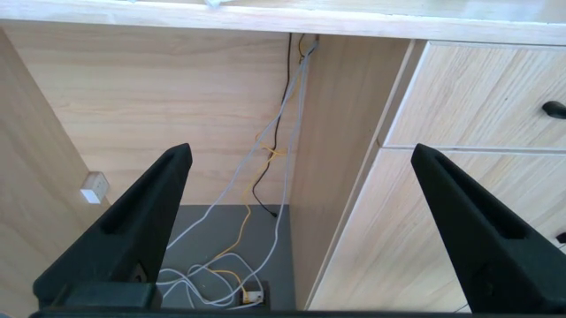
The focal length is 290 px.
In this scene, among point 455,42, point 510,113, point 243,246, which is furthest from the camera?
point 243,246

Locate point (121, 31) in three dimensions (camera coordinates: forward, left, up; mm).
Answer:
(679, 368, 322)

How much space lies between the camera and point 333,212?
20.37 inches

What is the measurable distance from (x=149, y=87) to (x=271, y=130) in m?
0.356

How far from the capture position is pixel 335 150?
20.15 inches

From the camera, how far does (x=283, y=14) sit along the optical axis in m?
0.229

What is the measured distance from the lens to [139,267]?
3.22 inches

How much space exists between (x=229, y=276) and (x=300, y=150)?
1.620 feet

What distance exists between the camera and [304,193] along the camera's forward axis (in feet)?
2.674

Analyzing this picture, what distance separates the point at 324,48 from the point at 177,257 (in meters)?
0.841

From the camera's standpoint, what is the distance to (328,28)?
24.5cm

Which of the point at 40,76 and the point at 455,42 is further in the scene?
the point at 40,76

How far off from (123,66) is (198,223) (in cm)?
60.2

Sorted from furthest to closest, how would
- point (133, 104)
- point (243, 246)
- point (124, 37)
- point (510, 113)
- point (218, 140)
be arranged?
point (243, 246)
point (218, 140)
point (133, 104)
point (124, 37)
point (510, 113)

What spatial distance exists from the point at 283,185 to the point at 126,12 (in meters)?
0.885

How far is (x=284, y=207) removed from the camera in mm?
1157

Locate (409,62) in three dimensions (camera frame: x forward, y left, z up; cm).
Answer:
(27.4, -12.3, 10.1)

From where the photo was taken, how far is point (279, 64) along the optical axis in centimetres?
73.5

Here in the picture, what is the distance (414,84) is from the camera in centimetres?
28.3

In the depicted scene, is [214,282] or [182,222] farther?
[182,222]

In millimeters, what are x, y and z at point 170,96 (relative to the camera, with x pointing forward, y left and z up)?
(809, 302, 199)

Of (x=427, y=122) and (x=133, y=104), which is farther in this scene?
(x=133, y=104)

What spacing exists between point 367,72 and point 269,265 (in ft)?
2.699
